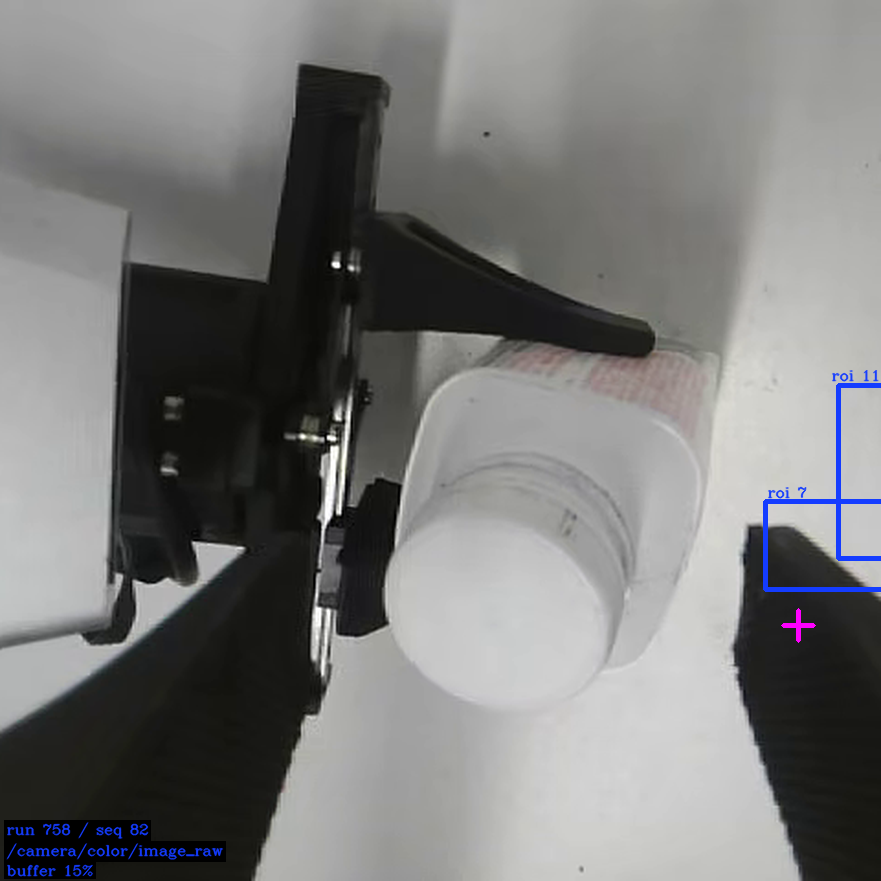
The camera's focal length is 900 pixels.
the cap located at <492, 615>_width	38 mm
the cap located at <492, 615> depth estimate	142 mm
